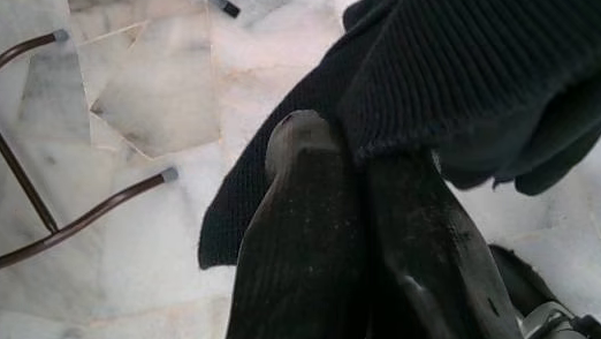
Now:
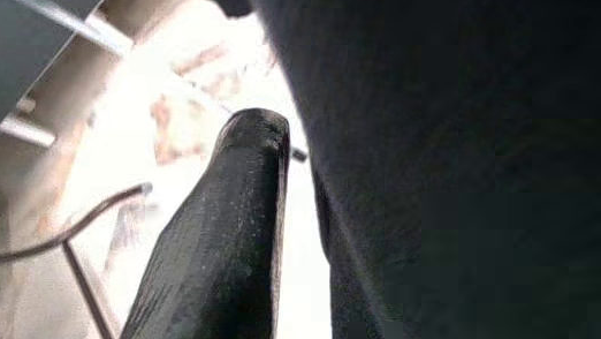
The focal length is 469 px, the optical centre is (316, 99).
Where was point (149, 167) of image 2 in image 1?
[61, 13]
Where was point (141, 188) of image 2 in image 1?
[54, 37]
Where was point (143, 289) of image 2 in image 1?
on the gripper
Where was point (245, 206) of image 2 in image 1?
on the gripper
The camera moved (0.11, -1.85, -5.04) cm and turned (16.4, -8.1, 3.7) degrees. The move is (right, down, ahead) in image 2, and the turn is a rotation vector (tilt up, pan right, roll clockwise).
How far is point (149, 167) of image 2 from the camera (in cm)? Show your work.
In image 1: (61, 13)
Lens distortion: small
Corrected for the turn = (61, 13) rotated by (-16.4, 8.1, -3.7) degrees = (142, 163)
Disparity in x = 142 − 149 = -7 px, too small to triangulate
Depth ≈ 121.6 cm
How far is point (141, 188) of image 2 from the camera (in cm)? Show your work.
In image 1: (54, 37)
Lens distortion: small
Corrected for the turn = (54, 37) rotated by (-16.4, 8.1, -3.7) degrees = (135, 186)
Disparity in x = 135 − 141 = -6 px, too small to triangulate
Depth ≈ 116.2 cm
